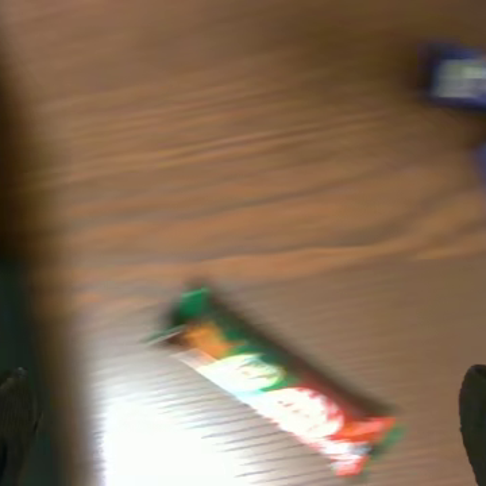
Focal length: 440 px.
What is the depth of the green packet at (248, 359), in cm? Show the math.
Real size ~ 14.7 cm
Endpoints: (176, 307), (379, 453)
Size in pixels = sqrt((379 - 176)**2 + (453 - 307)**2) = 250 px
Depth = focal length * real size / size in pixels = 440 * 14.7 / 250 = 25.9 cm
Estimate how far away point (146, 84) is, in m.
0.258
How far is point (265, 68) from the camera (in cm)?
25.6
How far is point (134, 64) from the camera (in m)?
0.258
